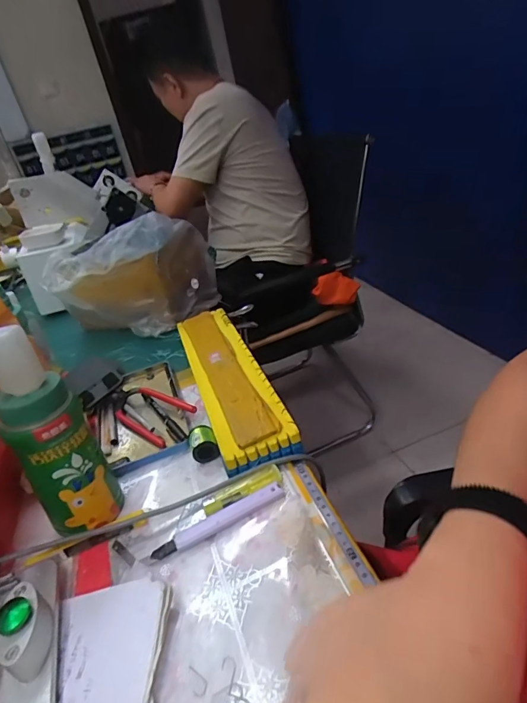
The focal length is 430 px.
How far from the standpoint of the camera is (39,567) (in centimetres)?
35.9

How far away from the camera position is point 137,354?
2.322 ft

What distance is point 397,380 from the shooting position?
60.81 inches

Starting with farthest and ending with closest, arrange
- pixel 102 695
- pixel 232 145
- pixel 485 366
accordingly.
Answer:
pixel 485 366, pixel 232 145, pixel 102 695

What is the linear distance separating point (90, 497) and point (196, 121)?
0.949 m

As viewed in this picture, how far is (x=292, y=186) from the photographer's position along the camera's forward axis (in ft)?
3.672

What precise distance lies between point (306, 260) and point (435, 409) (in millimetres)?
699

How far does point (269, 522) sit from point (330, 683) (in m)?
0.183

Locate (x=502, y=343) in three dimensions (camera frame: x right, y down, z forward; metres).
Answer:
(0.716, -0.024, 1.298)

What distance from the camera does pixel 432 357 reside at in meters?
1.630

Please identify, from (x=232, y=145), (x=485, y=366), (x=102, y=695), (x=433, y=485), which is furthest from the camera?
(x=485, y=366)

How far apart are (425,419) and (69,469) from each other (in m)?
1.299

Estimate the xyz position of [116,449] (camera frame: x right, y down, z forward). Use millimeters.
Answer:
(-172, 114, 507)

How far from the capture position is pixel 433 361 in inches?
63.54

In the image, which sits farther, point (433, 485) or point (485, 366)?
point (485, 366)

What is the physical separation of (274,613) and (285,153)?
1.071m

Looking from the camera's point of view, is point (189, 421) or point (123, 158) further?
point (123, 158)

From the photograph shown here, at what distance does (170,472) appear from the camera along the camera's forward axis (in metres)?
0.456

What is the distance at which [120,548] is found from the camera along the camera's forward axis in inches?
15.30

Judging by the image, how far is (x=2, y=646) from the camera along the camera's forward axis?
0.924 feet

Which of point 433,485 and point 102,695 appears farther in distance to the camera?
point 433,485

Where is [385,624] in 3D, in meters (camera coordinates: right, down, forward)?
(0.055, 0.124, 0.198)

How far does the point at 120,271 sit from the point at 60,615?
48.0 centimetres
